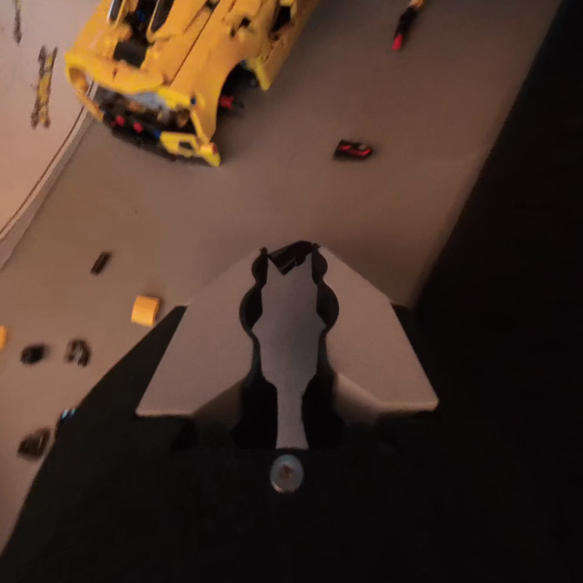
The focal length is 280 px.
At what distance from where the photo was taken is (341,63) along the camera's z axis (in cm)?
19.0

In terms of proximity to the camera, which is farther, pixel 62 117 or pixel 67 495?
pixel 62 117

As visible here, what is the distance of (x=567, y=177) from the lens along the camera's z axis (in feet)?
0.445

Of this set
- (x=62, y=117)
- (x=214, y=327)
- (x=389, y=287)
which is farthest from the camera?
(x=62, y=117)

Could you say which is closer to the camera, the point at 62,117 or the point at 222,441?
the point at 222,441

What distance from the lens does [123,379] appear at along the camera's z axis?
0.236 feet

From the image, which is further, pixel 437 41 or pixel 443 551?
pixel 437 41

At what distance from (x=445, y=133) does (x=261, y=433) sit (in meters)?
0.211

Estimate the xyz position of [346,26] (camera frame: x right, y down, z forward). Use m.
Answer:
(0.040, -0.192, 0.193)

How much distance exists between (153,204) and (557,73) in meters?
0.256

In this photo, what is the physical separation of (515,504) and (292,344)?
0.126 m

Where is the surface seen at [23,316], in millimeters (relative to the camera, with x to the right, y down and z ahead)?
(-196, 17, 211)

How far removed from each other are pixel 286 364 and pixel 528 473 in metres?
0.125

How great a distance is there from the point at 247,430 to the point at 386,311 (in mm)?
120

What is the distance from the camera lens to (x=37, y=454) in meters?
0.188

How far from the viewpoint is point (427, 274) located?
0.162m

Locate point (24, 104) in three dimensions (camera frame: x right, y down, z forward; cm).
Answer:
(-22.7, -16.0, 23.5)

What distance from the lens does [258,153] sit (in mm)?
193

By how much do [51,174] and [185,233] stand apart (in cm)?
12.8

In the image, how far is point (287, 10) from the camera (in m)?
0.188

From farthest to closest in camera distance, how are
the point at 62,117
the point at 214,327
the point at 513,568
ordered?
the point at 62,117
the point at 214,327
the point at 513,568

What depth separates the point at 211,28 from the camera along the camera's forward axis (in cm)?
15.6

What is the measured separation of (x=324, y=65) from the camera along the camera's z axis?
0.632ft
